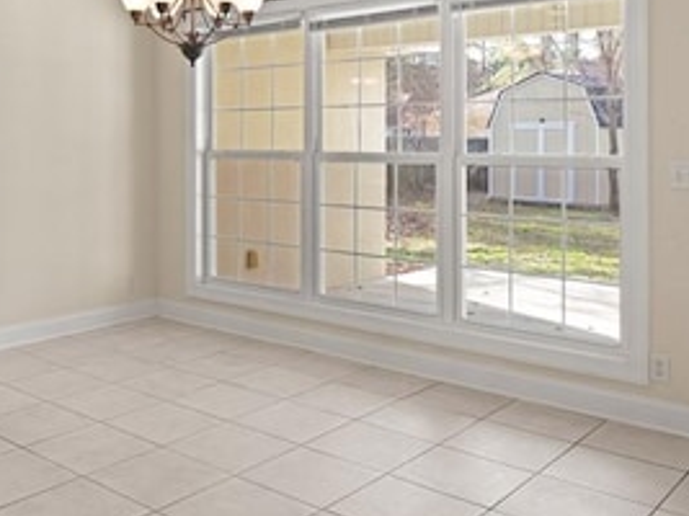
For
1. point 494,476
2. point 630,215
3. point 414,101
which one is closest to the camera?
point 494,476

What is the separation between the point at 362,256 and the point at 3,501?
103 inches

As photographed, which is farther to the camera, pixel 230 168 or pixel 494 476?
pixel 230 168

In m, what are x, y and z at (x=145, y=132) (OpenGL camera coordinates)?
(-1.41, 0.89, -5.57)

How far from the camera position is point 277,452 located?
342cm

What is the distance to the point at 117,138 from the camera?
5.36m

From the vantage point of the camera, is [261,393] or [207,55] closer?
[261,393]

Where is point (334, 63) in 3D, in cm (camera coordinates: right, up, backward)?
(-7, 119, -489)

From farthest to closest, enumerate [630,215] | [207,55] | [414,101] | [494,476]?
[207,55]
[414,101]
[630,215]
[494,476]

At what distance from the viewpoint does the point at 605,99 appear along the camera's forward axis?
3991 mm

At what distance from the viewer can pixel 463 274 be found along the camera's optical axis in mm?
4485

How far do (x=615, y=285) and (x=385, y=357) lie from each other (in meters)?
1.29

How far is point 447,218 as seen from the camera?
448cm

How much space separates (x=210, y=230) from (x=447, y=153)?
1.89 meters

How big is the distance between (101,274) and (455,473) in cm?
299

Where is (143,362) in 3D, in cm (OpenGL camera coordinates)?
(-116, -59, -460)

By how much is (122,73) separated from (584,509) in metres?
3.86

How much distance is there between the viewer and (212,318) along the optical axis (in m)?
5.46

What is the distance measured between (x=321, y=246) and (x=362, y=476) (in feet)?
6.66

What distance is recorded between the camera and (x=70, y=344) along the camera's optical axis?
193 inches

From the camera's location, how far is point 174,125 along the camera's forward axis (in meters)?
5.54

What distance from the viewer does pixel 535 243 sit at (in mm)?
4275

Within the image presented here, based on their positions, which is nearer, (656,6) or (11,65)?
(656,6)
